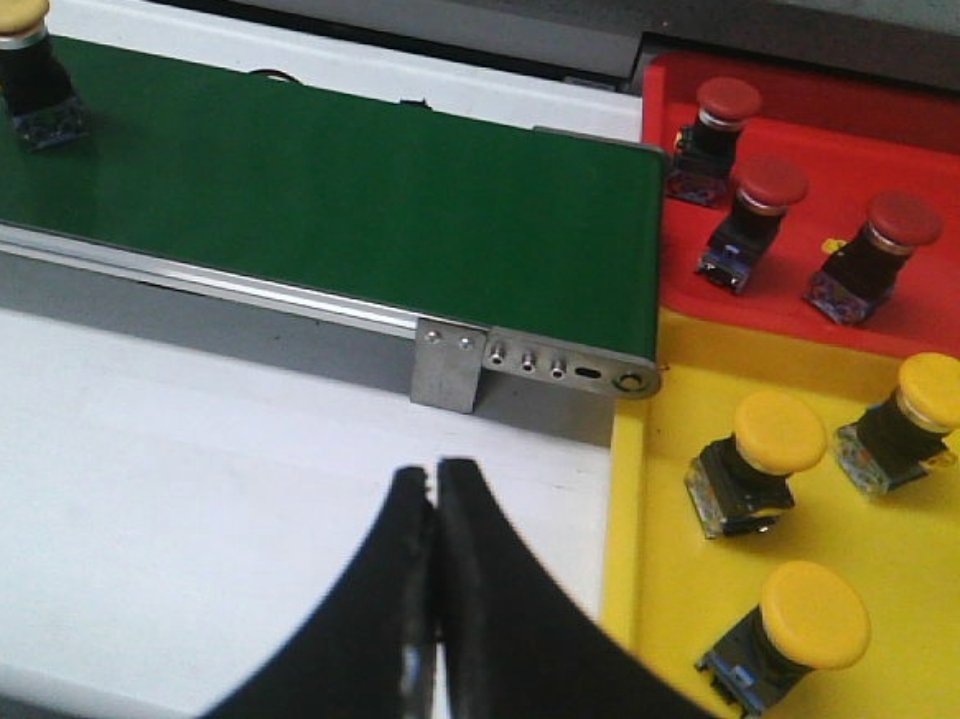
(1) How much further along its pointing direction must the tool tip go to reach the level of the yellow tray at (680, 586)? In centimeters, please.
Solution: The forward offset of the yellow tray at (680, 586) from the gripper's fingertips along the gripper's axis is 20.3 centimeters.
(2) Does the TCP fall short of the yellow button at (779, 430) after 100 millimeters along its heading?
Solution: Yes
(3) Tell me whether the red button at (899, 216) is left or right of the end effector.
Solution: Measured against the claw, the red button at (899, 216) lies right.
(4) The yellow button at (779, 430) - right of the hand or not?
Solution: Yes
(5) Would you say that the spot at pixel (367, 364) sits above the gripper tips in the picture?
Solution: Yes.
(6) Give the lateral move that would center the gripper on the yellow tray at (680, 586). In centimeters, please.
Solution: The lateral move that lines the hand up with the yellow tray at (680, 586) is 10.9 centimeters to the right.
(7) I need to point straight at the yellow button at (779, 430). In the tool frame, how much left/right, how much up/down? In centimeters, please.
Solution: To line the gripper up with the yellow button at (779, 430) in its own frame, it should move 13.9 centimeters to the right and 9.4 centimeters down.
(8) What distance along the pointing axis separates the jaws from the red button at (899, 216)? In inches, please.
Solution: Depth-wise, along the approach, the red button at (899, 216) lies in front of the fingers by 12.3 inches.
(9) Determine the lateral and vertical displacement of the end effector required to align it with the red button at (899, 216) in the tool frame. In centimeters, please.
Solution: In the gripper's frame, pointing the fingers straight at the red button at (899, 216) calls for a shift of 23.7 centimeters to the right and 3.4 centimeters down.
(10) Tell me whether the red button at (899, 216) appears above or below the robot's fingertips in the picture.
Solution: The red button at (899, 216) appears above the robot's fingertips in the picture.
